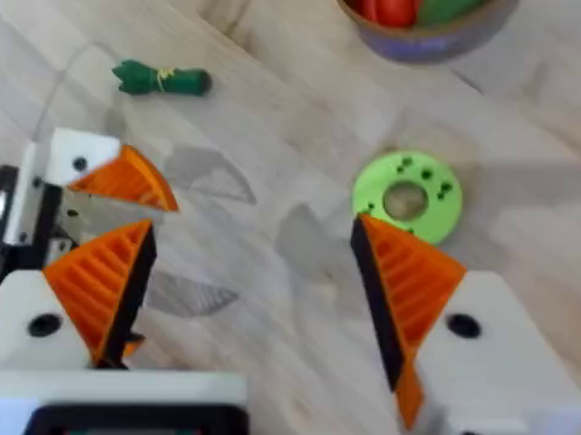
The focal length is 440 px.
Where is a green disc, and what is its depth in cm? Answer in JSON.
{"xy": [406, 168], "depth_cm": 38.0}
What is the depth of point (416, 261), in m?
0.136
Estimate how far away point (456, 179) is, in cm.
38.6
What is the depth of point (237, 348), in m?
0.462
